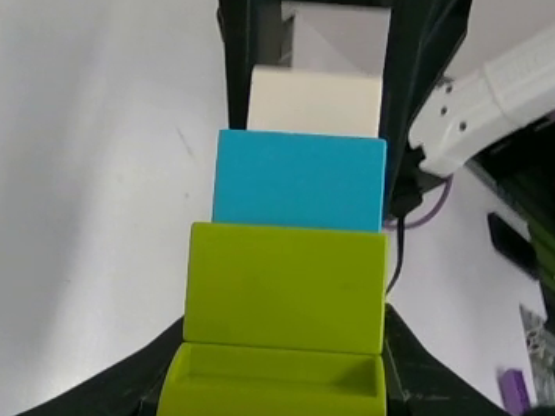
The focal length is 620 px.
Input: Estimate the extra distance from the camera to the surface at [11, 286] compared with the yellow-green brick at [277, 391].
Output: roughly 29.9cm
Input: Estimate the extra distance from the camera to the surface at [493, 199] compared with the surface at [235, 75].
Output: roughly 89.6cm
Input: Estimate the extra distance from the camera to the surface at [202, 97] compared with the surface at [282, 315].
Output: roughly 50.5cm
Input: Estimate the extra distance from the camera to the surface at [172, 243] compared with the surface at [257, 324].
Output: roughly 39.5cm
